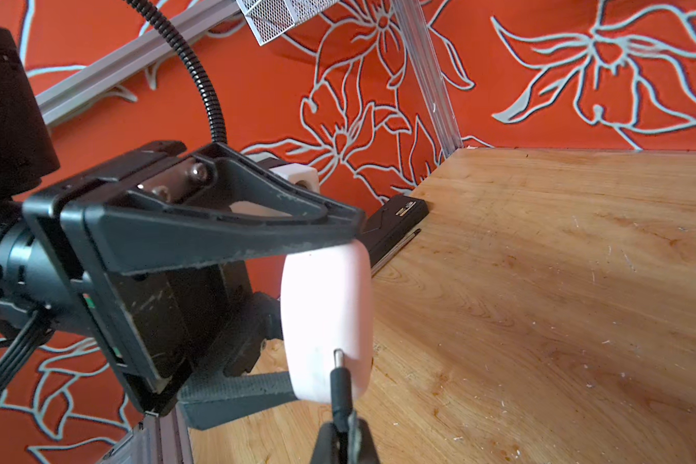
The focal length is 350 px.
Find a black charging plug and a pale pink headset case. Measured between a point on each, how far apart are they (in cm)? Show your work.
Black charging plug: pixel (338, 383), depth ~ 10.2 cm
Pale pink headset case: pixel (325, 306), depth ~ 11.0 cm
Offset across the image ~ 2.1 cm
Depth offset = 11.0 - 10.2 = 0.8 cm
Total distance = sqrt(offset across the image**2 + depth offset**2) = sqrt(2.1**2 + 0.8**2) = 2.2 cm
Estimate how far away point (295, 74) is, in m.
0.61
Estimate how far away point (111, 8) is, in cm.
46.2
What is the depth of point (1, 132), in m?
0.14
